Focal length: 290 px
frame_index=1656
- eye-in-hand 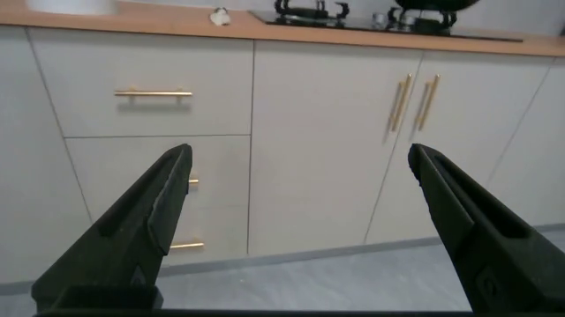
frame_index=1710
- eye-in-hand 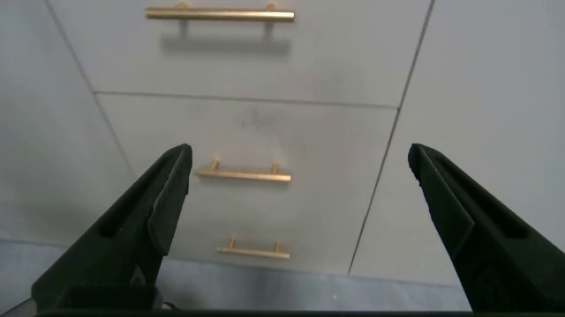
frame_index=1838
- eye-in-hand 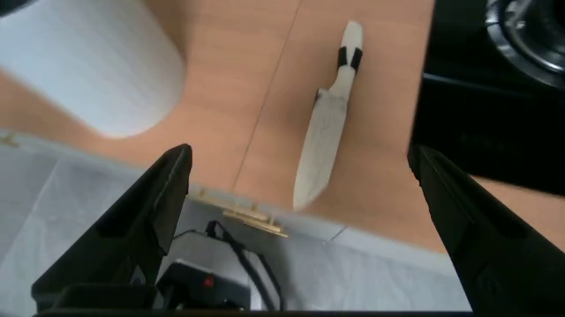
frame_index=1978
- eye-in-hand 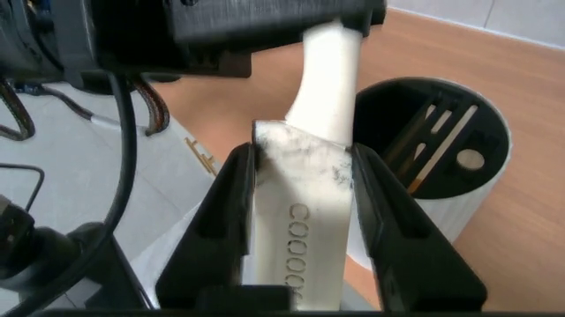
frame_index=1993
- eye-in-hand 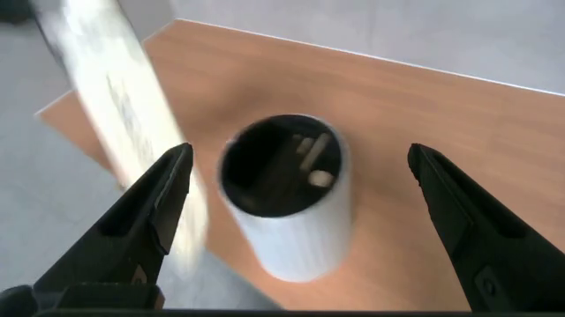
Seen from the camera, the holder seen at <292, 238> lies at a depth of 32 cm.
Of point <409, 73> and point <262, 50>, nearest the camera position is point <409, 73>.
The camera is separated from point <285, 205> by 30 cm.
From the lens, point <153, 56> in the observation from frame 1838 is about 34 cm away.
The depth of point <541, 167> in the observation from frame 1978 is 43 cm.
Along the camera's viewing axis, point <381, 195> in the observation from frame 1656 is 96 cm out.
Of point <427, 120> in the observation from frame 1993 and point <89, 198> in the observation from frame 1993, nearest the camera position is point <427, 120> in the observation from frame 1993.
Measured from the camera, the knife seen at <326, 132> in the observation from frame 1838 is 36 cm away.
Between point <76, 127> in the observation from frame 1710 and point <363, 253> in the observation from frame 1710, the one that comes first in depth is point <76, 127> in the observation from frame 1710.
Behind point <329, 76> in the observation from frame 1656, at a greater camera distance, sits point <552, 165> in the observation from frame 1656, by 38 cm.
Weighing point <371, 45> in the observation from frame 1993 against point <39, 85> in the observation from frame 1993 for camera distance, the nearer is point <371, 45> in the observation from frame 1993.
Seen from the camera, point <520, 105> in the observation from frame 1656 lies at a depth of 87 cm.
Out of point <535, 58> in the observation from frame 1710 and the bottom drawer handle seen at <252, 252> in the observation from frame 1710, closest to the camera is point <535, 58> in the observation from frame 1710.
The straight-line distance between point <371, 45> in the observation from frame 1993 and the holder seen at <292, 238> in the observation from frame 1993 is 57 cm.
